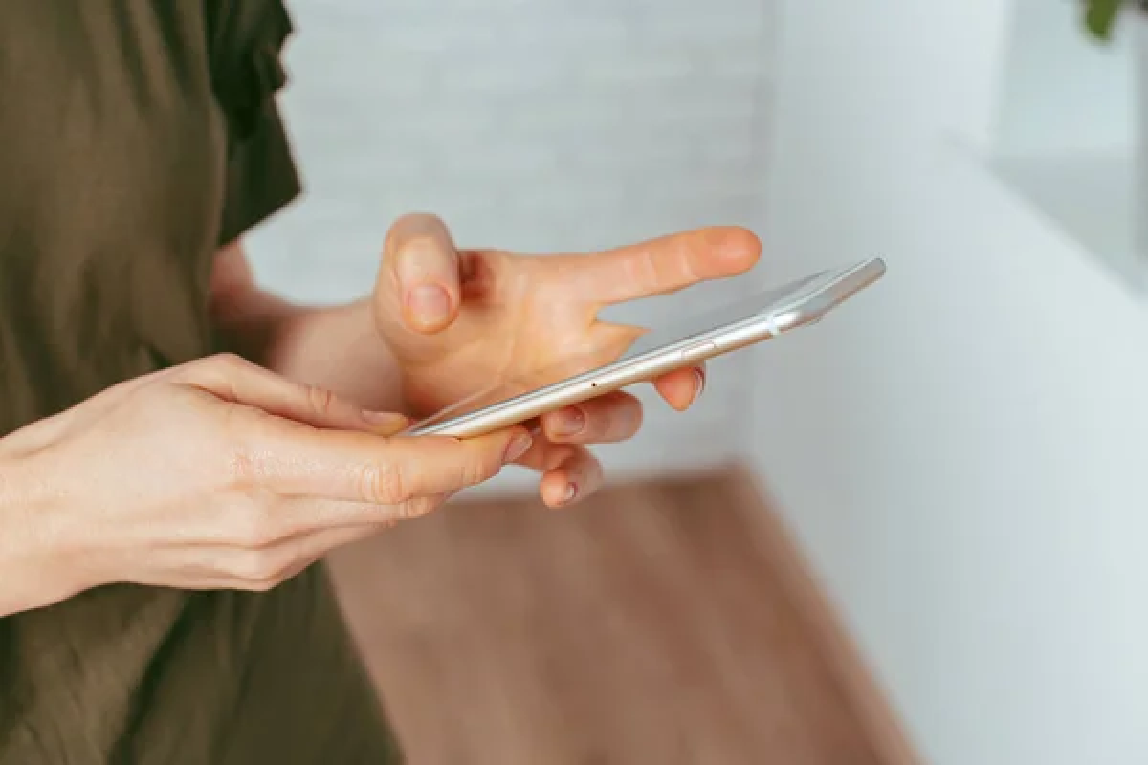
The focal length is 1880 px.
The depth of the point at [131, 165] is 61 centimeters.
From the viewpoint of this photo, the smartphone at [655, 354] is 54 centimeters away.
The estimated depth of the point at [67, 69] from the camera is 60 centimeters.
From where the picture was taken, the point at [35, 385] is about 60 centimeters away.
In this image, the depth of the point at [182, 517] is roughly 54 centimeters.
